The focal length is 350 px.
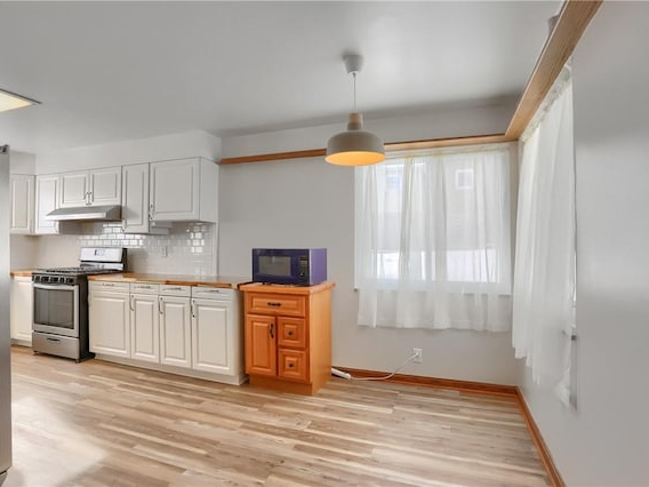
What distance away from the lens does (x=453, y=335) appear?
311 cm

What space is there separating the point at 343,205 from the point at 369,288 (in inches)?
32.9

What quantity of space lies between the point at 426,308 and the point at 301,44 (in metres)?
2.30

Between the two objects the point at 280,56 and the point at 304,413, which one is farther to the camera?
the point at 304,413

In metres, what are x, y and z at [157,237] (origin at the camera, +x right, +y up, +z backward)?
(-2.00, 0.07, -4.18)

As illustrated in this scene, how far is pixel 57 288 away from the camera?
3.79m

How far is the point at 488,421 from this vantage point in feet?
8.22

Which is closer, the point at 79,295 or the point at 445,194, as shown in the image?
the point at 445,194

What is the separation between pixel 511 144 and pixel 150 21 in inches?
107

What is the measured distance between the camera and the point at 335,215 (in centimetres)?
343

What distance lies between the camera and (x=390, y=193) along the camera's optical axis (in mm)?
3233

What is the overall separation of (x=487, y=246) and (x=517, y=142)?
2.90 ft

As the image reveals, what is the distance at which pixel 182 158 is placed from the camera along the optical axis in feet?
12.0

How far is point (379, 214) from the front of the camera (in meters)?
3.27

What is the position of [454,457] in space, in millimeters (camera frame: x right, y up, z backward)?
(766, -1265, -2081)

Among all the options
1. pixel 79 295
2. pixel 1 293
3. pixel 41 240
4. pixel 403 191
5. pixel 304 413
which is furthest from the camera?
pixel 41 240

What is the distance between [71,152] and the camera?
430cm

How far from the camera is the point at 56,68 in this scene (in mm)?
2309

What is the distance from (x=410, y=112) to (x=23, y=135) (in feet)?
13.3

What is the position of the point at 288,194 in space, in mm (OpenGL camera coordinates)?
(-368, 497, -3595)

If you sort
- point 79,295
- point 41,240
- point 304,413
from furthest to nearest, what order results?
point 41,240, point 79,295, point 304,413

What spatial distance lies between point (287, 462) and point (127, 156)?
3.56 metres

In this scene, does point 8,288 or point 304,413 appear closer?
point 8,288
